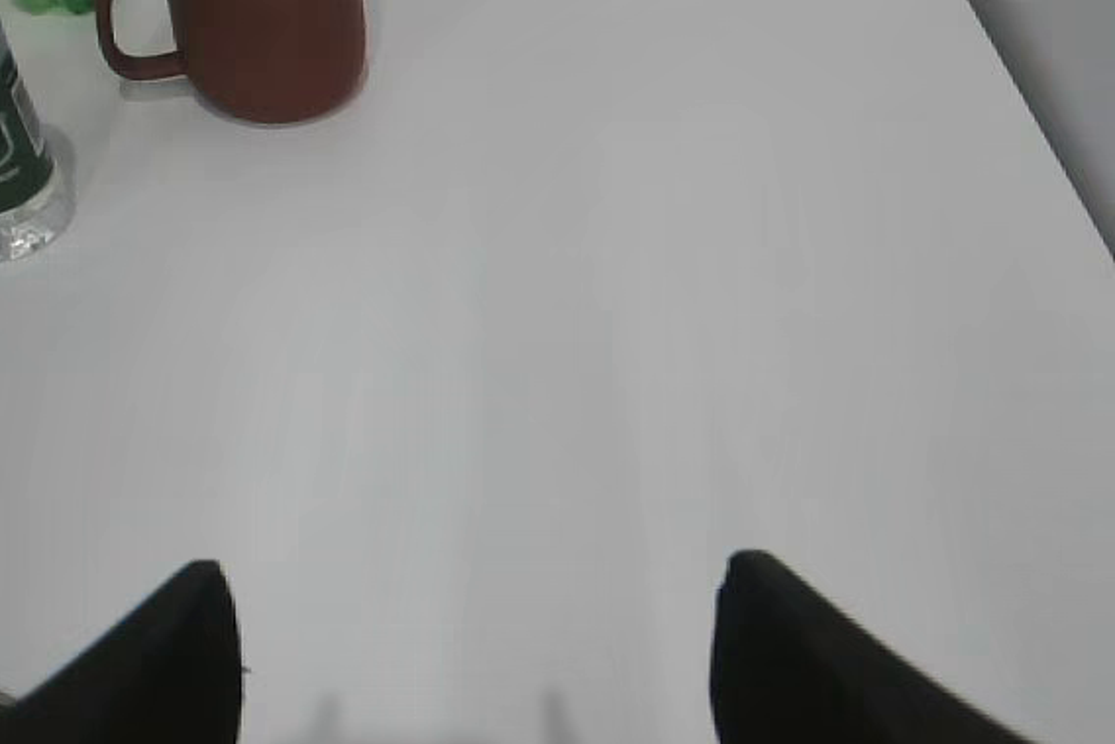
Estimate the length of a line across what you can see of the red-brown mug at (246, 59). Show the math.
Real size ≈ 11.1 cm
Opposite edges: (106, 59), (364, 59)
Size in pixels = 364 - 106 = 258 px
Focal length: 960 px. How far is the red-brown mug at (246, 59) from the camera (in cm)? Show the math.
Depth = focal length * real size / size in pixels = 960 * 11.1 / 258 = 41.3 cm
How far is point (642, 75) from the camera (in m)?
0.459
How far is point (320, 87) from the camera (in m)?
0.429
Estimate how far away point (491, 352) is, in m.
0.362
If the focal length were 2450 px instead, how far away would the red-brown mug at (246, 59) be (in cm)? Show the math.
Depth = focal length * real size / size in pixels = 2450 * 11.1 / 258 = 105.4 cm
